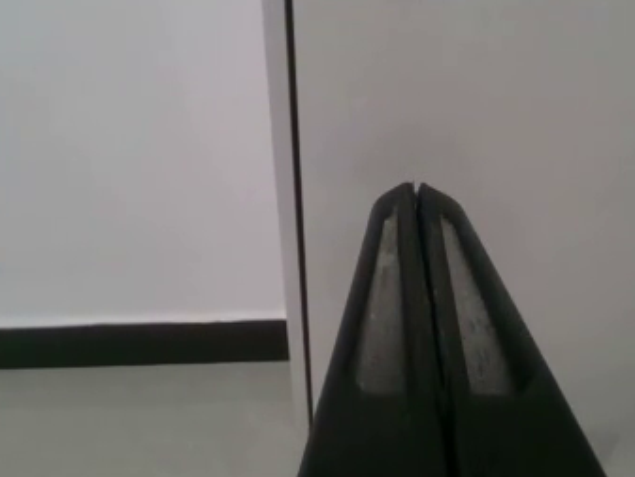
Guess how far the surface at (213,185) is from the lens.
Options: 400 millimeters | 895 millimeters | 599 millimeters
599 millimeters
Compute the depth of the surface at (259,215) in camera coordinates.
Options: 1361 millimeters | 622 millimeters | 2976 millimeters
622 millimeters
Tell which is farther away: the surface at (304,393) or the surface at (27,68).
Options: the surface at (27,68) | the surface at (304,393)
the surface at (27,68)
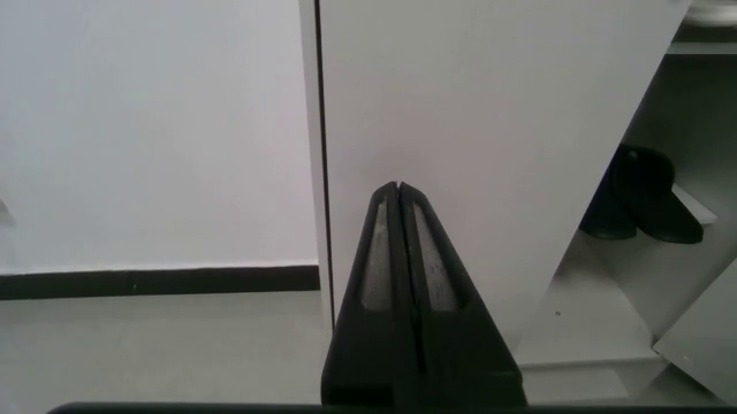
Guess how far the surface at (63,359) is from the lens.
Options: 1713 millimeters | 2824 millimeters | 1039 millimeters | 630 millimeters
630 millimeters
Compute the depth of the surface at (256,211) in camera coordinates.
Options: 903 millimeters | 1311 millimeters | 428 millimeters | 622 millimeters
622 millimeters
Tell which is farther away: the surface at (579,336) or the surface at (67,267).
Options: the surface at (579,336) | the surface at (67,267)
the surface at (67,267)
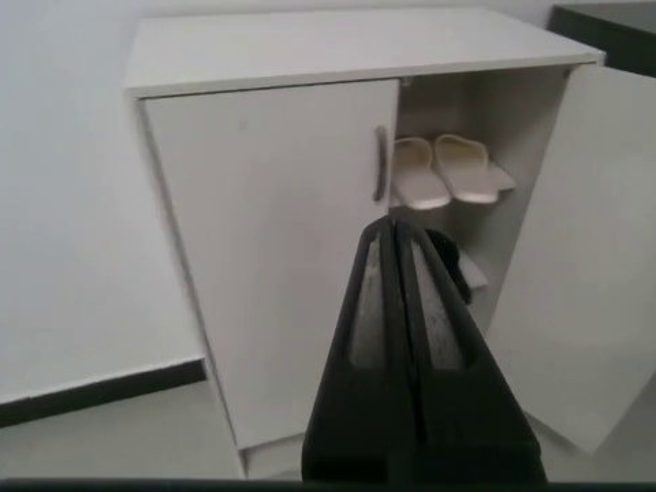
Guess how far the surface at (514,56) is from the lens.
Options: 873 millimeters | 1782 millimeters | 428 millimeters
428 millimeters
Compute the depth of the surface at (130,198) in camera coordinates.
Options: 1502 millimeters | 3248 millimeters | 694 millimeters | 7026 millimeters
694 millimeters
Tell which is farther away: the surface at (647,446) or the surface at (239,152).
Options: the surface at (239,152) | the surface at (647,446)
the surface at (647,446)
